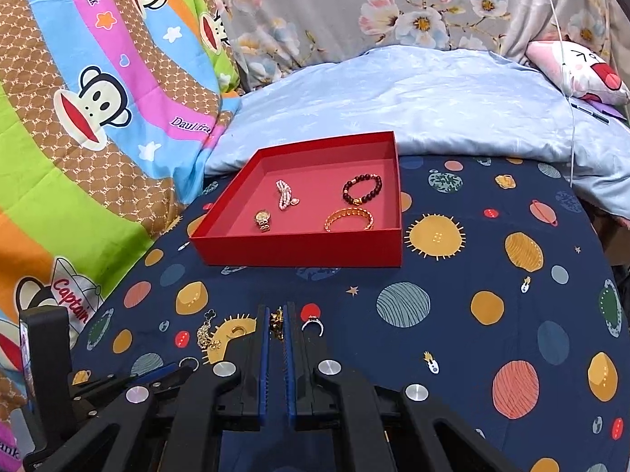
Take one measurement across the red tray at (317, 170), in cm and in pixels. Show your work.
Real size ~ 25.0 cm
Edges: (215, 202), (400, 199)
Size in the image = sqrt((400 - 215)**2 + (202 - 199)**2) = 185 px
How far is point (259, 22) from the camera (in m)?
0.907
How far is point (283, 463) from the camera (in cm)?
16.0
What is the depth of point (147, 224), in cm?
46.0
